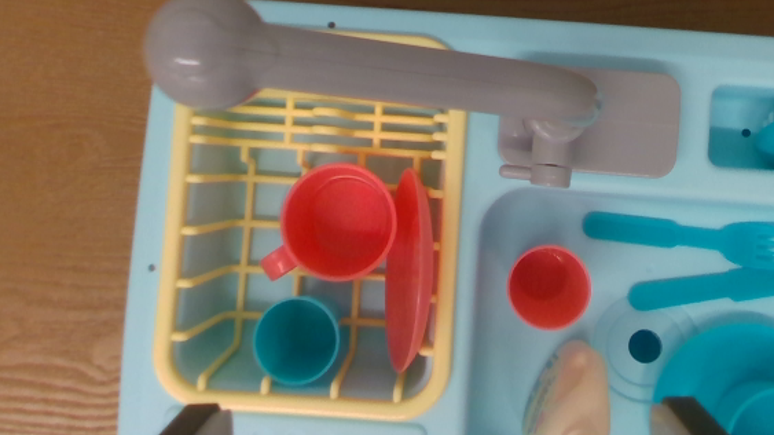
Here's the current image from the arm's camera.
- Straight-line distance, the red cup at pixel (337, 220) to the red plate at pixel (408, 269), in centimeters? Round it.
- 7 centimeters
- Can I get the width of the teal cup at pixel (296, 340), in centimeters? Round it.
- 4 centimeters
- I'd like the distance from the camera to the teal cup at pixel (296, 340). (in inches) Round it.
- 17 inches
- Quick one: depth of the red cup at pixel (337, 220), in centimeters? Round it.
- 46 centimeters
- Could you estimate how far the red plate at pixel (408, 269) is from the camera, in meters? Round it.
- 0.41 meters
